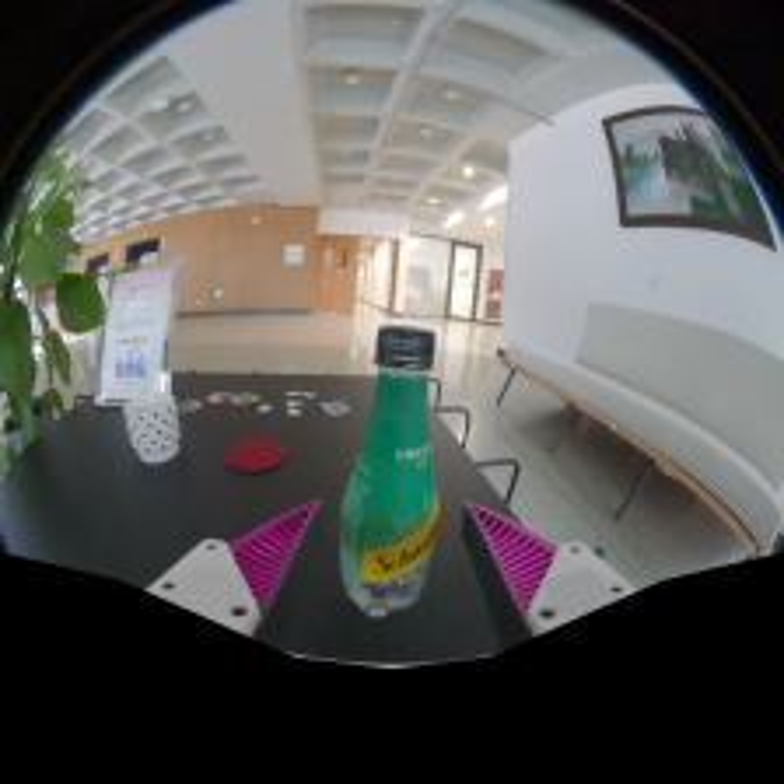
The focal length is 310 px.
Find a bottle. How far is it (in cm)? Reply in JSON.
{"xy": [390, 509], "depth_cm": 15.7}
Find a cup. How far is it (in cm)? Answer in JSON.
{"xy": [152, 421], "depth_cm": 30.9}
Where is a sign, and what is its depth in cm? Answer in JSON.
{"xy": [138, 323], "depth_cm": 48.2}
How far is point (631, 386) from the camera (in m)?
1.394
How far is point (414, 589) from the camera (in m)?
0.186
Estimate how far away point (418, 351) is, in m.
0.146
